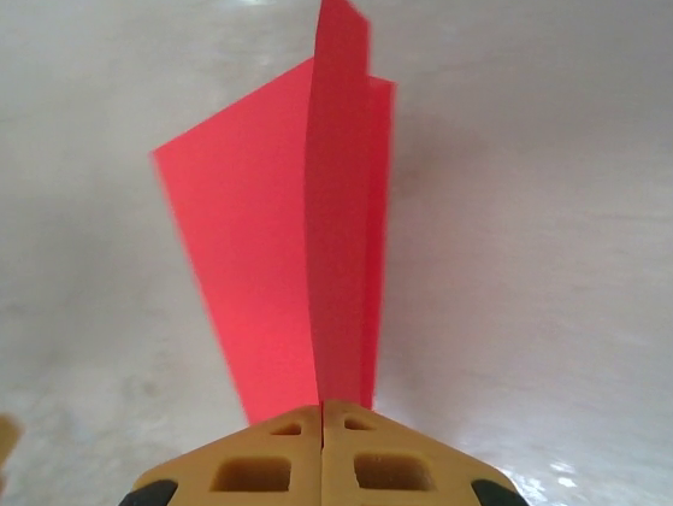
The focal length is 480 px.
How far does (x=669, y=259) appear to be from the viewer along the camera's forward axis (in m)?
0.155

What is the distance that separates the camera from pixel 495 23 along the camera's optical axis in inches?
6.73

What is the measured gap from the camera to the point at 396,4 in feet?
0.612

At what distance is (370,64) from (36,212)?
0.252m

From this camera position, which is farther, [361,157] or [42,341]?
[42,341]

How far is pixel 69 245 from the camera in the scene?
0.985 ft

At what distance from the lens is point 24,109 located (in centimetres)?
30.6

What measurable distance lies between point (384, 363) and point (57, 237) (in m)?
0.234

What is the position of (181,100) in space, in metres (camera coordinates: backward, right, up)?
(-0.243, -0.081, 0.079)

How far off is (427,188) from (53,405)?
307mm

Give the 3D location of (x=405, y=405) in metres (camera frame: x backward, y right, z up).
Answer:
(-0.204, 0.029, -0.065)

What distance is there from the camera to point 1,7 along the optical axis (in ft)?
1.004

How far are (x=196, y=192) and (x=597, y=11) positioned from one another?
182 millimetres

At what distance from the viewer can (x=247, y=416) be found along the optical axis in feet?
0.799

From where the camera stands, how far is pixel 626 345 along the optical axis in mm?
164

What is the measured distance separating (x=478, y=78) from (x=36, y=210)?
291 millimetres

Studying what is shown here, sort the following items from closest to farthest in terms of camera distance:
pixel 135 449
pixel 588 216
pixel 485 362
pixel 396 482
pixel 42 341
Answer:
1. pixel 396 482
2. pixel 588 216
3. pixel 485 362
4. pixel 135 449
5. pixel 42 341

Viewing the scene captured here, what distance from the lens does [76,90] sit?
0.280m

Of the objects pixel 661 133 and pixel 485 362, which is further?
pixel 485 362

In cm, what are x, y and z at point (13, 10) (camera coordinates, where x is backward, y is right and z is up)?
(-30.0, -21.0, 15.8)

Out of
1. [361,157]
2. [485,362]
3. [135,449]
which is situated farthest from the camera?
[135,449]

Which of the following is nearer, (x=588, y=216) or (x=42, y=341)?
(x=588, y=216)

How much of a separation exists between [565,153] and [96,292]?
0.880 ft
